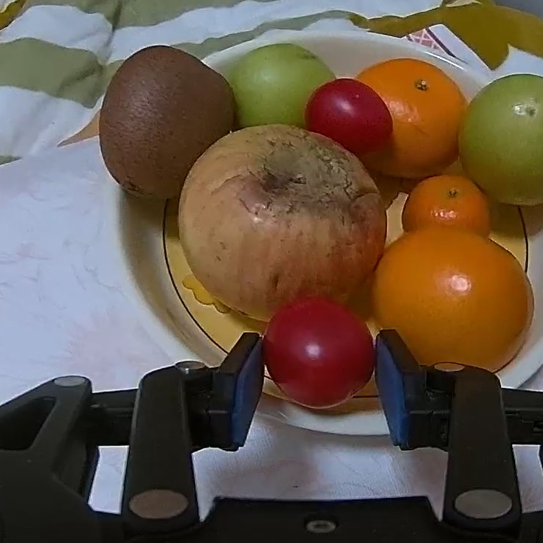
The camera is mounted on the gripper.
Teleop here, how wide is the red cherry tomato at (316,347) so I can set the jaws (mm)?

Approx. 31mm.

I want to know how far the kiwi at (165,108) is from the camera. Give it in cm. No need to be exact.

Approx. 20cm.

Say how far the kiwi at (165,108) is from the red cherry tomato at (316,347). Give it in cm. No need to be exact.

Approx. 11cm.

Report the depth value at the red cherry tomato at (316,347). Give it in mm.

Approx. 142mm.

